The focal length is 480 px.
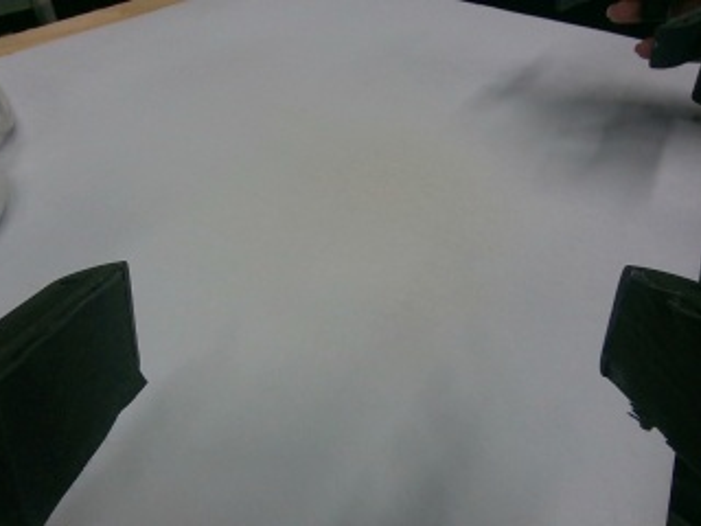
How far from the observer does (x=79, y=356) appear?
0.070 metres

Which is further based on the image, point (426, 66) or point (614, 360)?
point (426, 66)

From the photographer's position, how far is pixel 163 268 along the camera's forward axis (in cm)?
22.1

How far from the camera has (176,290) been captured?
0.693ft

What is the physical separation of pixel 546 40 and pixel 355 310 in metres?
0.402

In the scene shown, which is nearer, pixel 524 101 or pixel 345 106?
pixel 345 106

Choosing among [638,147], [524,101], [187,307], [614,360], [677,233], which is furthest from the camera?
[524,101]

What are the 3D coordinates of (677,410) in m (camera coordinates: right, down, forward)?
(0.050, 0.023, 0.075)

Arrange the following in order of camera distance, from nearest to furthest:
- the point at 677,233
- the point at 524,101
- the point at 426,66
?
the point at 677,233 < the point at 524,101 < the point at 426,66

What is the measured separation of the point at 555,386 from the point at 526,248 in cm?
8.3

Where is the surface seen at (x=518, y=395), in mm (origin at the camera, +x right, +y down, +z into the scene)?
(65, 52, 190)

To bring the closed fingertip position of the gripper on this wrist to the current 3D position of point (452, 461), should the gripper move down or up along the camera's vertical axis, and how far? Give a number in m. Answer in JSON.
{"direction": "down", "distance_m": 0.062}

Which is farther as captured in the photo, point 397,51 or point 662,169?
point 397,51

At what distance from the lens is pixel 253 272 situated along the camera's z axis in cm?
22.4

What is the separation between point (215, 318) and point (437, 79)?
0.293 meters

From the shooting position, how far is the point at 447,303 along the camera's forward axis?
221 mm

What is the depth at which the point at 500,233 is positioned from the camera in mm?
261

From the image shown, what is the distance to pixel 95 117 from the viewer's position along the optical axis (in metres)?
0.314

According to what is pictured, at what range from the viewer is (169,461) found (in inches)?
6.19

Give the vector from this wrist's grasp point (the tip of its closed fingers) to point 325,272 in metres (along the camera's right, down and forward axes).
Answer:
(-0.016, -0.003, 0.114)

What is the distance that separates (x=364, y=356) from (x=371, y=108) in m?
0.220

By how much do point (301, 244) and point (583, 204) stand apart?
17.0cm

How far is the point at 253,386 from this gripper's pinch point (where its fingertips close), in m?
0.088

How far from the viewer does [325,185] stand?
10.98 inches

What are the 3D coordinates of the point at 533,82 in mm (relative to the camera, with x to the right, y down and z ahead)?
(153, -152, 406)

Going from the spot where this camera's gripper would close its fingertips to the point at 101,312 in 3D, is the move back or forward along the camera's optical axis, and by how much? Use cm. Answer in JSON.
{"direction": "back", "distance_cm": 3.8}

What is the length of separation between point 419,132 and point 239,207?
144mm
